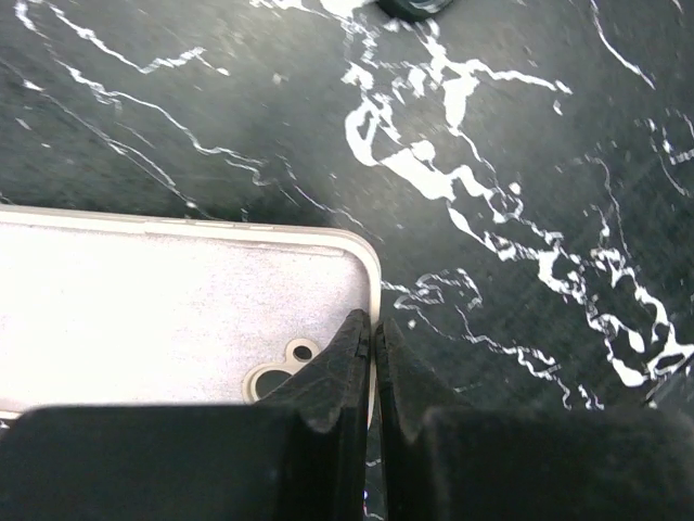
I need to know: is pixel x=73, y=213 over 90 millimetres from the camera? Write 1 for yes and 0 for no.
1
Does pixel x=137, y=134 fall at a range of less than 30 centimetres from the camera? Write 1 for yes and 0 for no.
1
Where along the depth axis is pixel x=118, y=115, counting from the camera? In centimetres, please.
16.0 centimetres
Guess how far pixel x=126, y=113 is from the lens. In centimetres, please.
16.0 centimetres
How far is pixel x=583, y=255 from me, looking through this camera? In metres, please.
0.206 metres
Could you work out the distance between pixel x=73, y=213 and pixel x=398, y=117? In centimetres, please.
11.6 centimetres
